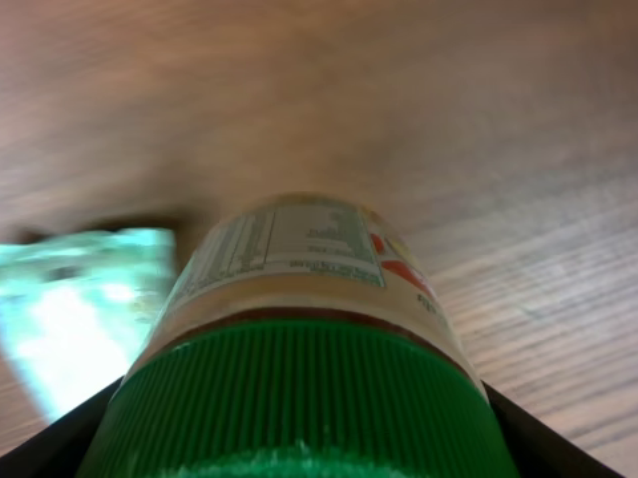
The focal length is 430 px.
camera distance: the spot at pixel (35, 67) less than the spot at pixel (382, 364)? No
What depth would a depth sensor at the camera report for the spot at pixel (9, 356)? Give it in cm. Just the number. 19.1
How far is the spot at pixel (447, 186) from where the picture was taken? Give it in cm. Just the number. 19.3
How far is the spot at pixel (609, 174) from me, looking through this camera? Give it in cm. Just the number. 20.1
How much distance separates the camera from the spot at pixel (501, 129)? Give it in cm. Just the number. 18.8
